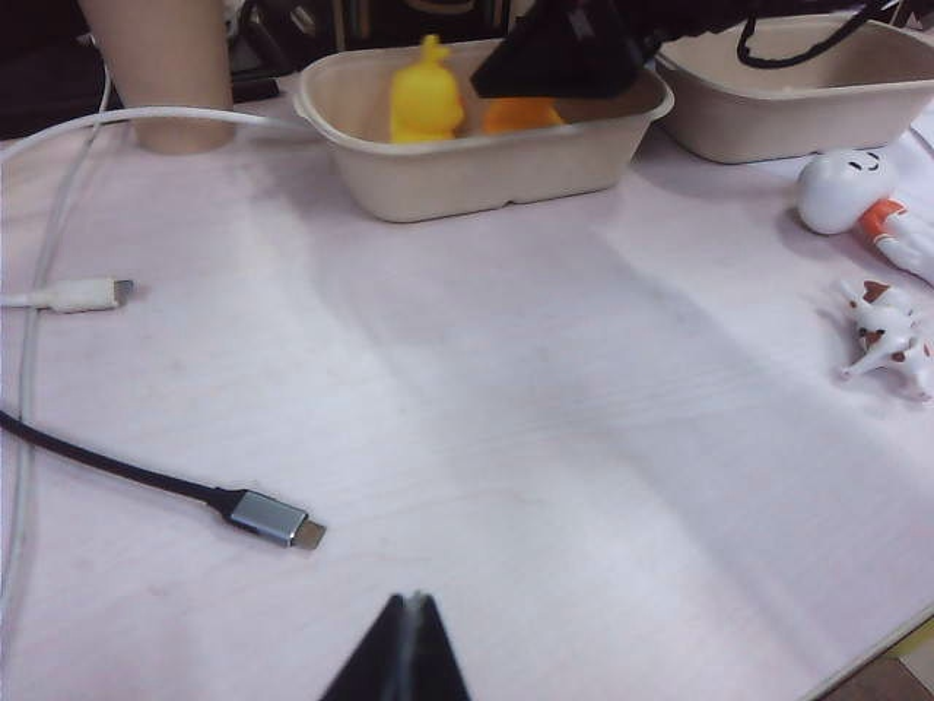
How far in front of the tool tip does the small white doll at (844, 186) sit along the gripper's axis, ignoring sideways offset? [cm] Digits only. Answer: 25.2
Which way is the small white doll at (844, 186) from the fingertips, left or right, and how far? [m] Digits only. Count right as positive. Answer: +0.180
